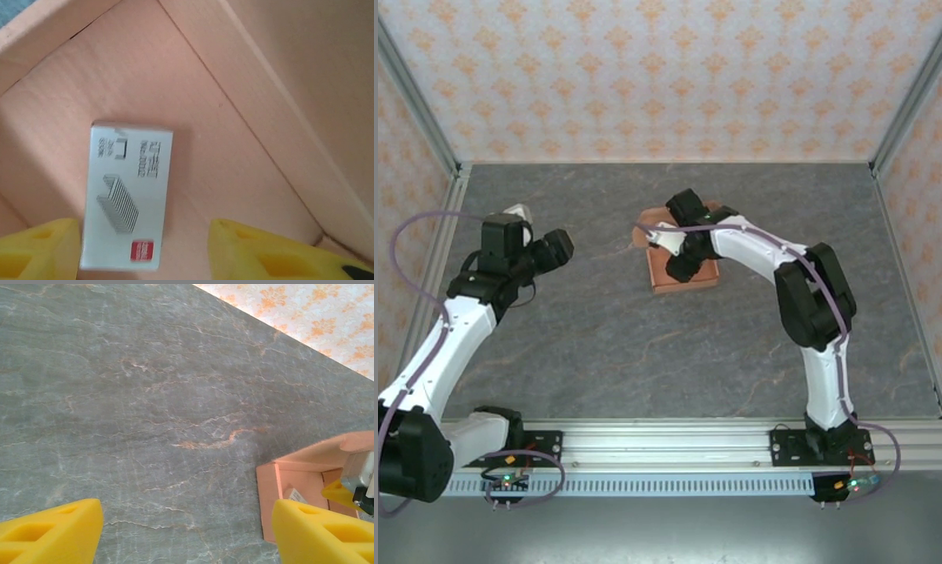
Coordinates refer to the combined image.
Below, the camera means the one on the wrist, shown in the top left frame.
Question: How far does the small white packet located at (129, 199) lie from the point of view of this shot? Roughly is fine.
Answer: 11 centimeters

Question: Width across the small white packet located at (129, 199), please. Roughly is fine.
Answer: 3 centimeters

